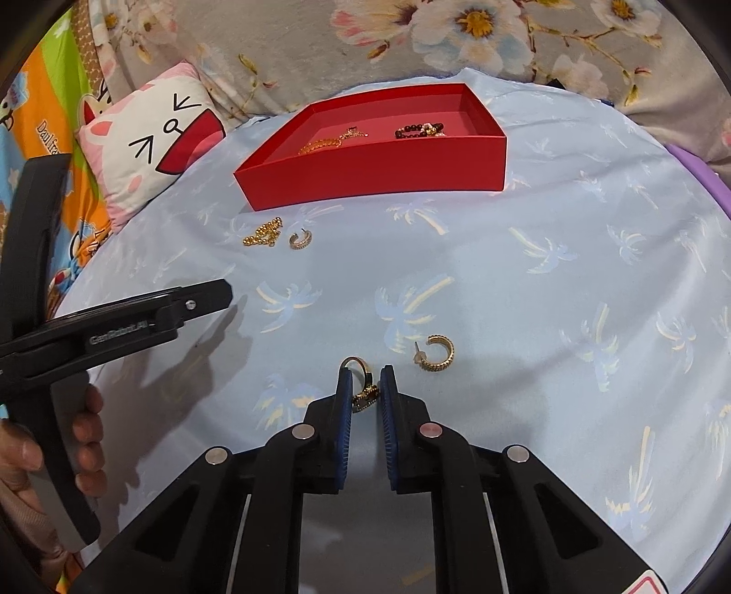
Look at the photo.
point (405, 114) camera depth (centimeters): 35.0
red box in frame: Yep
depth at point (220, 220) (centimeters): 27.3
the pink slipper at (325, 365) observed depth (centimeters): No pink slipper in this image
